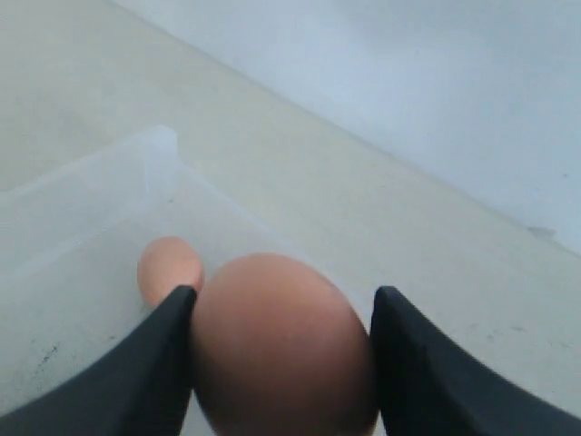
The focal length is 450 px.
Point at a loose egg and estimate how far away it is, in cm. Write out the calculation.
Pixel: (168, 269)
Opposite edges: (137, 279), (198, 258)
Span in the image = √((198 - 137)² + (279 - 258)²) = 65 px
True span ≈ 4.1 cm
Depth = focal length × true span / span in the image = 450 × 4.1 / 65 = 28.4 cm
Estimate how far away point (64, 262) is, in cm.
33.2
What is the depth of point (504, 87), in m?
0.388
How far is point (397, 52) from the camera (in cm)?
43.1
